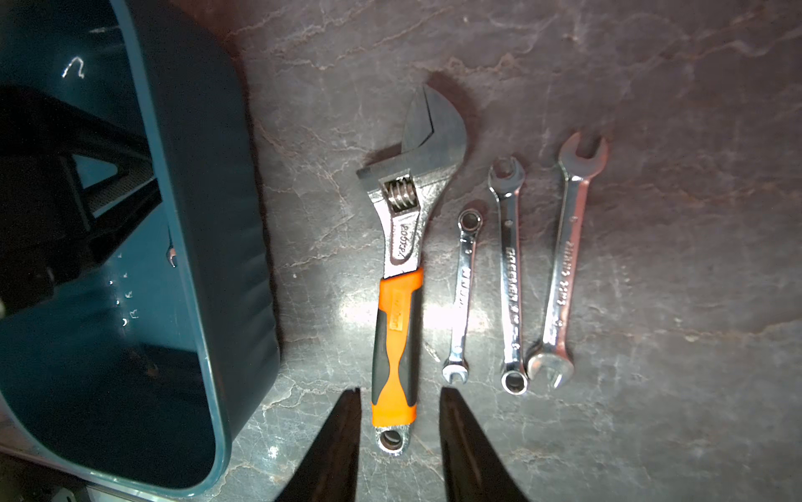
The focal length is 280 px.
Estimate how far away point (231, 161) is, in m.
0.137
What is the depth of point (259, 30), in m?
0.150
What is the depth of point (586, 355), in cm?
15.1
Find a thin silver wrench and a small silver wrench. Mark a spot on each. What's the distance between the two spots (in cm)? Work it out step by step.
Thin silver wrench: pixel (505, 187), depth ≈ 13.9 cm
Small silver wrench: pixel (547, 354), depth ≈ 15.1 cm
Difference in the image plane ≈ 8.6 cm
Depth difference = 15.1 - 13.9 = 1.2 cm
Total distance = sqrt(difference in the image plane^2 + depth difference^2) = sqrt(8.6^2 + 1.2^2) = 8.7 cm
